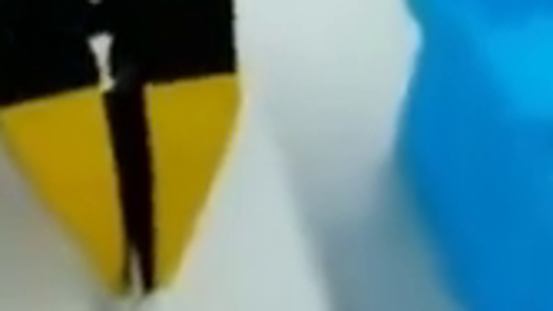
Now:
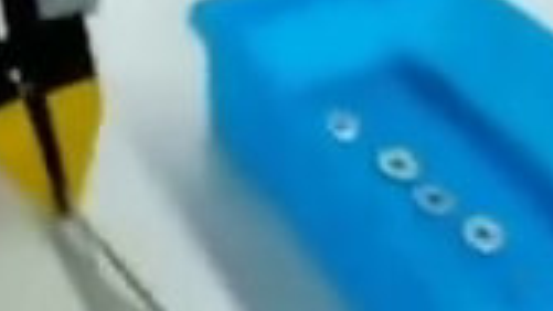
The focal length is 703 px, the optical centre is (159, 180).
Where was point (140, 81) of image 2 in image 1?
[310, 57]
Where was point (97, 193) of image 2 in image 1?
[213, 214]
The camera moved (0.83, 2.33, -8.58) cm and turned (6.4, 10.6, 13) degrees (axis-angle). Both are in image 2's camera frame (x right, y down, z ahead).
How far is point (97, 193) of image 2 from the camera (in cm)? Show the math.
In image 1: (213, 214)
Lens distortion: small
Without the rotation = (213, 214) rotated by (-6.4, -10.6, -13) degrees = (99, 295)
Shift in y = 295 - 193 = 102 px
Pixels from centre = 295 - 180 = 115 px
Depth = (focal length · move down - pixels from centre · move ahead) / shift = (703 · 2.33 - 115 · (-8.58)) / 102 = (1637.99 - (-986.7)) / 102 = 2624.69 / 102 = 25.7 cm
